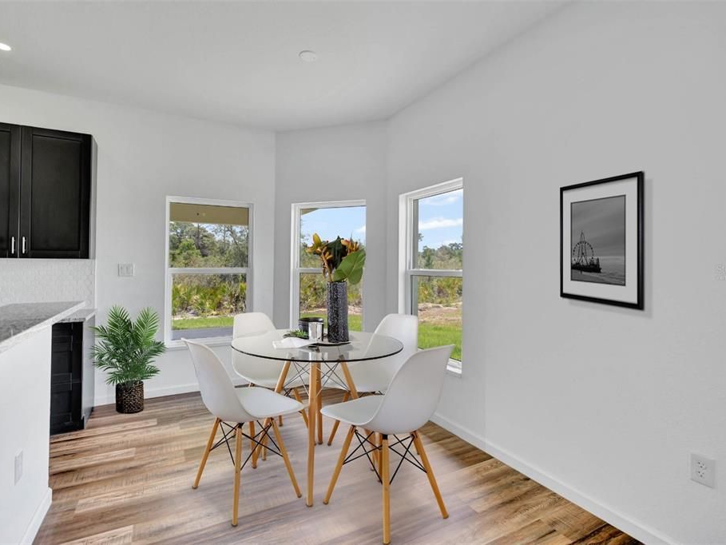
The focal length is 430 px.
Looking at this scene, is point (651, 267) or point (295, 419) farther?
point (295, 419)

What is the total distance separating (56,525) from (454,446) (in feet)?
7.68

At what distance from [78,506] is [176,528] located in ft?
1.99

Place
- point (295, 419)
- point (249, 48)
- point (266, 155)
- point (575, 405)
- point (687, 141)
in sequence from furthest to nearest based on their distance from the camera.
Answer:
point (266, 155)
point (295, 419)
point (249, 48)
point (575, 405)
point (687, 141)

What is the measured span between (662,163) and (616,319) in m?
0.74

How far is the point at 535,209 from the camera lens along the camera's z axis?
2578 millimetres

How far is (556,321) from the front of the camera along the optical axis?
8.05 feet

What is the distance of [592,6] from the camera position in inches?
87.1

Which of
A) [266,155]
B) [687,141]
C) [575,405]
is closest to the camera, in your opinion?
[687,141]

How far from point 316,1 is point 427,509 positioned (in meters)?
2.74

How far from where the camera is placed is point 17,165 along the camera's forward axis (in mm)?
3193

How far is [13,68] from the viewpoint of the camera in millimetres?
3079

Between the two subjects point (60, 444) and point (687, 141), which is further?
point (60, 444)

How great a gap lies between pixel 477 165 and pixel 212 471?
8.68ft

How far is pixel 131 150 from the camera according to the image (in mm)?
3886

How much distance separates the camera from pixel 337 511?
86.3 inches

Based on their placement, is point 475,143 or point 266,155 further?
point 266,155

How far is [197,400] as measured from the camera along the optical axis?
12.9ft

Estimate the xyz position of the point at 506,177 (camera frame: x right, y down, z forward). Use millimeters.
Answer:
(922, -608, 2781)

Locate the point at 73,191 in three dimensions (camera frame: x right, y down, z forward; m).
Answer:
(-2.33, -0.65, 3.40)

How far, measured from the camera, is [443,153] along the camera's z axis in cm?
339

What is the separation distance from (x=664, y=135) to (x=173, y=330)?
4.07 meters

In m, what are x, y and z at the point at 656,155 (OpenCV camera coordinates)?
(1.31, -0.52, 1.95)
